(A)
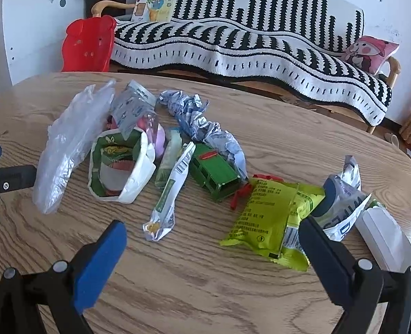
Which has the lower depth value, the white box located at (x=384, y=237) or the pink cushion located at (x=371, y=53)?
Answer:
the white box
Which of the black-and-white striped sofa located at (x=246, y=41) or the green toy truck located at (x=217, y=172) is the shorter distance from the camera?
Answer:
the green toy truck
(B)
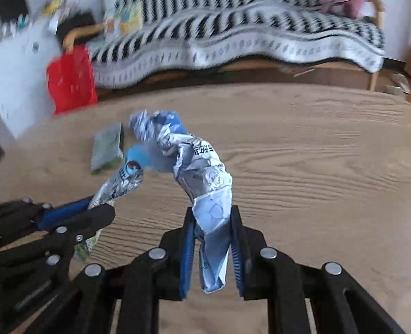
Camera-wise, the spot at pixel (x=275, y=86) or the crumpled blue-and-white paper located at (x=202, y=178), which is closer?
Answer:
the crumpled blue-and-white paper located at (x=202, y=178)
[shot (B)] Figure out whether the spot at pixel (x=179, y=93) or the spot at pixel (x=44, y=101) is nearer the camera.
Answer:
the spot at pixel (x=179, y=93)
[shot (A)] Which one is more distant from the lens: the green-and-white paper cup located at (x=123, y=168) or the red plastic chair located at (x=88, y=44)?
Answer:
the red plastic chair
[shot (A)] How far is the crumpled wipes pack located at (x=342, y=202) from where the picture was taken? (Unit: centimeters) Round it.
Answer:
17 centimeters
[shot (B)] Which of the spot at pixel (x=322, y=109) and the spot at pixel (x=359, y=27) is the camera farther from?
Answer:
the spot at pixel (x=359, y=27)
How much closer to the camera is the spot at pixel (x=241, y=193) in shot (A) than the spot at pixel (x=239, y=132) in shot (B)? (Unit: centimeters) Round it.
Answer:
8 centimeters
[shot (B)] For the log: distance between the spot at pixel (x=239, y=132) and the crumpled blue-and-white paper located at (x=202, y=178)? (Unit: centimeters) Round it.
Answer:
20 centimeters
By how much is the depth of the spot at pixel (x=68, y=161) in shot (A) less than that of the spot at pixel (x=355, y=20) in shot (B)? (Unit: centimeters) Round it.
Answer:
46 centimeters
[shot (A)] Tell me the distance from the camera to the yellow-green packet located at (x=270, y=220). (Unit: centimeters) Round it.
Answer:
16 centimeters
